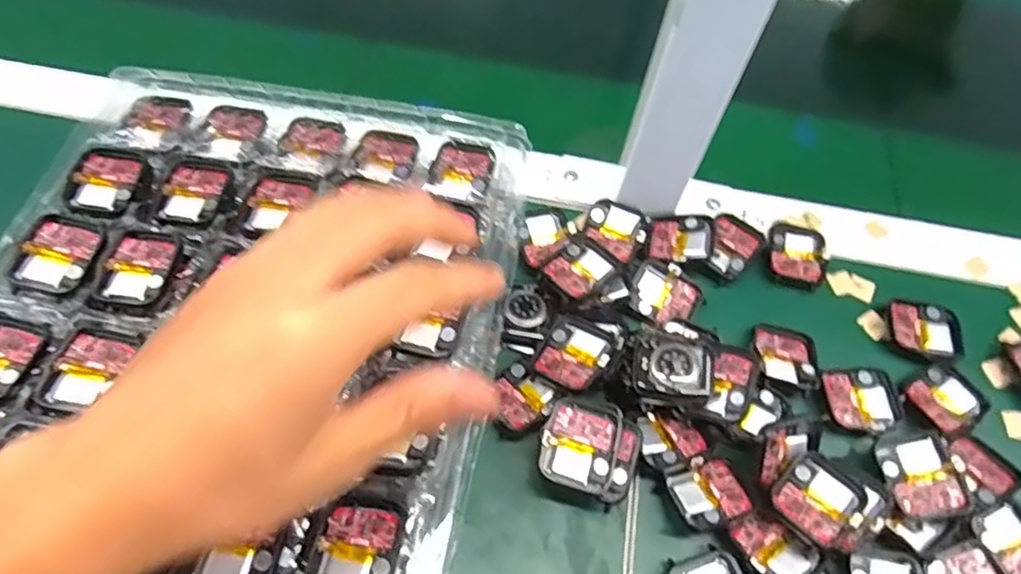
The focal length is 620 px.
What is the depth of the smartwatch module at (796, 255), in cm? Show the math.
Edge pixels: (795, 225), (795, 286)
Actual span ≈ 4.0 cm
Span in pixels = 286 − 225 = 61 px
Depth = focal length × actual span / span in pixels = 620 × 4.0 / 61 = 40.7 cm
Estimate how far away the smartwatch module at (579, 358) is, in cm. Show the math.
Edge pixels: (544, 336), (607, 371)
Actual span ≈ 4.0 cm
Span in pixels = √((607 − 544)² + (371 − 336)²) = 72 px
Depth = focal length × actual span / span in pixels = 620 × 4.0 / 72 = 34.4 cm
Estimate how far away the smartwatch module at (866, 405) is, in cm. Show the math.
Edge pixels: (825, 401), (898, 401)
Actual span ≈ 4.2 cm
Span in pixels = 898 − 825 = 73 px
Depth = focal length × actual span / span in pixels = 620 × 4.2 / 73 = 35.7 cm
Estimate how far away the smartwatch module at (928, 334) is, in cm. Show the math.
Edge pixels: (888, 329), (961, 330)
Actual span ≈ 4.4 cm
Span in pixels = √((961 − 888)² + (330 − 329)²) = 73 px
Depth = focal length × actual span / span in pixels = 620 × 4.4 / 73 = 37.4 cm
